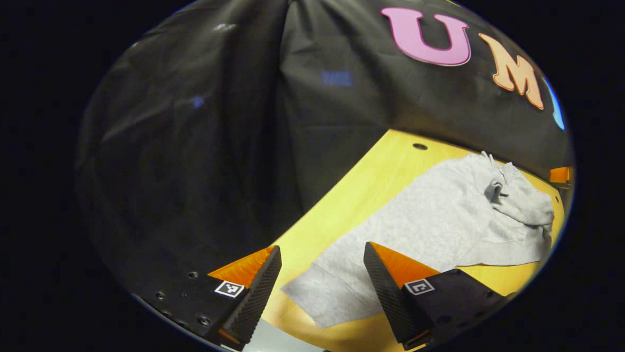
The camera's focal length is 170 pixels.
**Please tell me the depth of the surface at (232, 251) as seen from the camera. In centimeters, please.**
48.4 cm.

**Work out how far the surface at (285, 86) is from the surface at (232, 251). In centimeters, please.**
69.5 cm.

**Is the surface at (285, 86) more than 130 cm from where the picture was taken? (yes/no)**
No.

